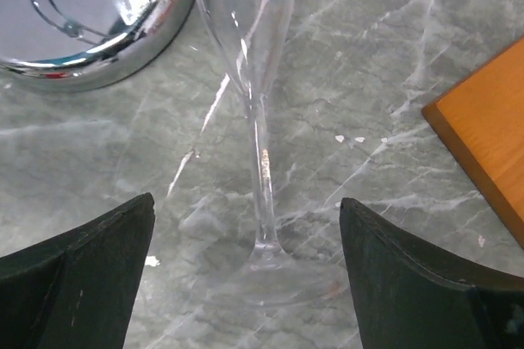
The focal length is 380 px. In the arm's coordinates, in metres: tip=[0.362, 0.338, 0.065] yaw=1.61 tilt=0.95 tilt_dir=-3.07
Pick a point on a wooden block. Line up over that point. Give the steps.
Wooden block: pixel (522, 121)
Where the gripper would land: (253, 201)
Offset right in the picture ≈ 0.135 m
Offset up in the picture ≈ 0.040 m
Picture right, in the arm's axes = (cos(yaw), sin(yaw)) = (cos(1.61), sin(1.61)) = (-0.039, 0.999)
Picture up, in the arm's axes = (-sin(yaw), cos(yaw)) = (-0.999, -0.039)
Move = offset right × picture right + offset up × picture up = 0.135 × (-0.039, 0.999) + 0.040 × (-0.999, -0.039) = (-0.045, 0.133) m
New position = tip + move = (0.362, 0.338) + (-0.045, 0.133) = (0.317, 0.471) m
Distance to move = √((-0.045)² + 0.133²) = 0.140 m
Lined up already (within 0.02 m)? 0.140 ≥ 0.02, so no
